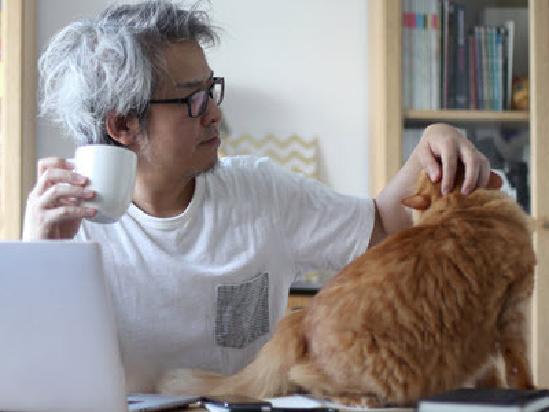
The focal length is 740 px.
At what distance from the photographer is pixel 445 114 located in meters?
2.38

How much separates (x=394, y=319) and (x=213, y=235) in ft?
1.62

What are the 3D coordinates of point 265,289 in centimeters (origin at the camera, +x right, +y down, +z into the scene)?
(-2, 14, 127)

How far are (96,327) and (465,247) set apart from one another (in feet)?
1.43

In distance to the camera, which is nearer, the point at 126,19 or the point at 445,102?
the point at 126,19

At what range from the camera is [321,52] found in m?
2.59

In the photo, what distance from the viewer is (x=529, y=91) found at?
2325 mm

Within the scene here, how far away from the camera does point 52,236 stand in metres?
0.92

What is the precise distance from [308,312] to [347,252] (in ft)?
1.36

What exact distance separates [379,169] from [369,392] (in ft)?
5.34

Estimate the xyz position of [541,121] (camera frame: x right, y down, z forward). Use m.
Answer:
(0.81, -0.26, 2.29)

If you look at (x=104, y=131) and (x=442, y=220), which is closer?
(x=442, y=220)

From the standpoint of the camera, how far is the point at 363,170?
2583 mm

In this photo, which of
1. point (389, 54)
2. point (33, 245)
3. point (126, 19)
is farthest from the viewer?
point (389, 54)

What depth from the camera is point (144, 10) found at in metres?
1.19

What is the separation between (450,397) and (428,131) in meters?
0.51

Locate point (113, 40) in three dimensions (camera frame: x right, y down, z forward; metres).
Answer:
(-0.25, -0.26, 1.15)

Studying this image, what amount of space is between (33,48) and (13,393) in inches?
75.3

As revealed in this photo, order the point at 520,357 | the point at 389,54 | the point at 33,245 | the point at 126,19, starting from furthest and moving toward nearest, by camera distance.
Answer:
the point at 389,54 → the point at 126,19 → the point at 520,357 → the point at 33,245

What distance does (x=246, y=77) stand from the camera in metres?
2.55

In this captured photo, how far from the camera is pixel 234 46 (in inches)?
100

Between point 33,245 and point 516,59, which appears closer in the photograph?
point 33,245

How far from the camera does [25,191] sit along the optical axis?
2.25 meters
